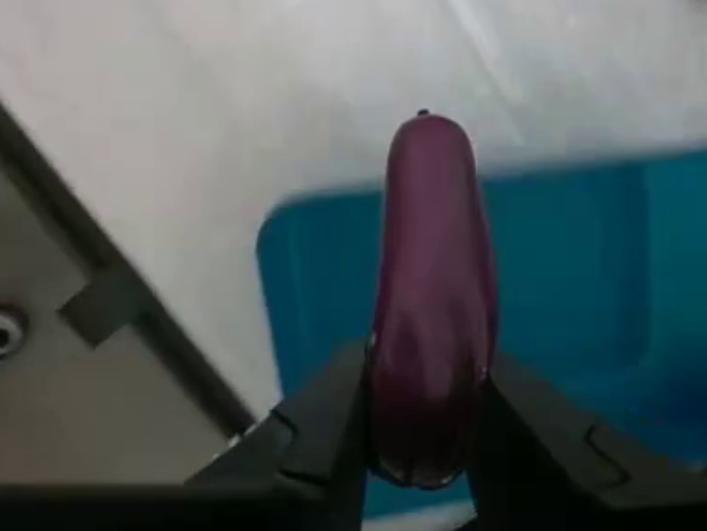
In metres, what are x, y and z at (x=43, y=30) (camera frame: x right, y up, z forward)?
(-0.125, 0.095, 0.238)

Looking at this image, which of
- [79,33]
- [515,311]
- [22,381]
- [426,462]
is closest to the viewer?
[426,462]

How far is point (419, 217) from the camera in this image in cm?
9.5

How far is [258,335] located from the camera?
27.5 cm

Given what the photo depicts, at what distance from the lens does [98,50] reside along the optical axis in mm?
242

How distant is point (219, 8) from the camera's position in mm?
242

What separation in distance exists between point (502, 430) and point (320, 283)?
0.639 ft

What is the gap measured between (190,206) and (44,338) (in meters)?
0.632

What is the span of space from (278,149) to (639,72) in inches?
6.48

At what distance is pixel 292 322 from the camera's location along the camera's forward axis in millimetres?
274

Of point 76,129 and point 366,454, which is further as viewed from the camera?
point 76,129

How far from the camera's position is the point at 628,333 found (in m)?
0.291

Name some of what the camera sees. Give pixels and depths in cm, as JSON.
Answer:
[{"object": "long eggplant", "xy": [425, 300], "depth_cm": 9.1}, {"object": "teal basket", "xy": [673, 274], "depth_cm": 28.6}]

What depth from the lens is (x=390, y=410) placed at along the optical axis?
8.6 centimetres

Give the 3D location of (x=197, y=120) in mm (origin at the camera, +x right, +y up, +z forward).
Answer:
(-66, 61, 251)

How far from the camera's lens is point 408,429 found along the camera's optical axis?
0.086 meters

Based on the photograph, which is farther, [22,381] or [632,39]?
[22,381]

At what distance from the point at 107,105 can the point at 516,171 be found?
179mm
